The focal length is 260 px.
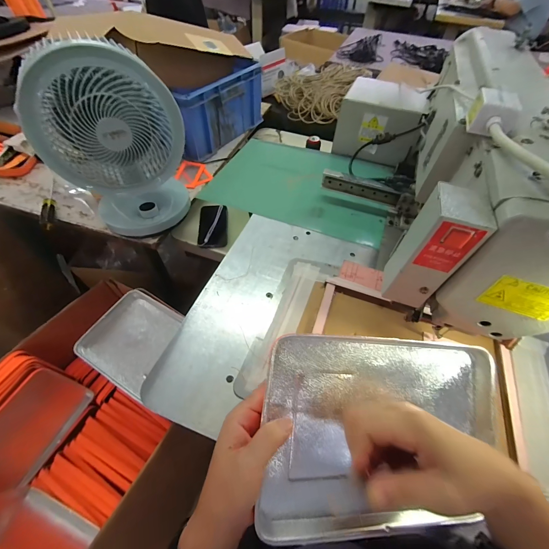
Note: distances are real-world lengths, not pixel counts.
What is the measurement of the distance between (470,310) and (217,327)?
12.78 inches

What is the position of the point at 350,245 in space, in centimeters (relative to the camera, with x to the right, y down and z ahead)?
(15.0, -5.6, 51.2)

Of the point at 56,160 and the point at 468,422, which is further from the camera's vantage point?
the point at 56,160

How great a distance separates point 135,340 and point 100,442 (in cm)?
32.3

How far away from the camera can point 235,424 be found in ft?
0.767

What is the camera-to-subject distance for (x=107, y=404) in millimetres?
712

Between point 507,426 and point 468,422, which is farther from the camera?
point 507,426

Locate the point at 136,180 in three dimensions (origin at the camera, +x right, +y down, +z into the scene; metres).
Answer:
(-0.286, -0.194, 0.548)

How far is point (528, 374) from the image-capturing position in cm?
36.6

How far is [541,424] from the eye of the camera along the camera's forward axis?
1.088 feet

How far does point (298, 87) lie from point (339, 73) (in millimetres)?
227

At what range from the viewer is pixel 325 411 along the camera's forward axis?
260 millimetres

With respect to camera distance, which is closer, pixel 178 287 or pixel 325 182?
pixel 325 182

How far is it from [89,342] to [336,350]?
21.95 inches

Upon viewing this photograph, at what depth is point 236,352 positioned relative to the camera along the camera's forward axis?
38.1 cm

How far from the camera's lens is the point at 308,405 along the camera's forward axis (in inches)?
10.12

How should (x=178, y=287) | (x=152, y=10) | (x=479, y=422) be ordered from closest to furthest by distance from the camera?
(x=479, y=422), (x=178, y=287), (x=152, y=10)

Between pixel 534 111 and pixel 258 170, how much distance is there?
1.684ft

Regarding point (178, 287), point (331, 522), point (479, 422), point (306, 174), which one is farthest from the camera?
point (178, 287)

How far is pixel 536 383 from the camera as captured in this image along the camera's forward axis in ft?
1.178

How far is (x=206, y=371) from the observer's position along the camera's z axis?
36.5 cm

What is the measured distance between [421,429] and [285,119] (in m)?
1.050

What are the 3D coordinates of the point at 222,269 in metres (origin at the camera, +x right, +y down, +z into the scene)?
(-0.092, -0.008, 0.468)
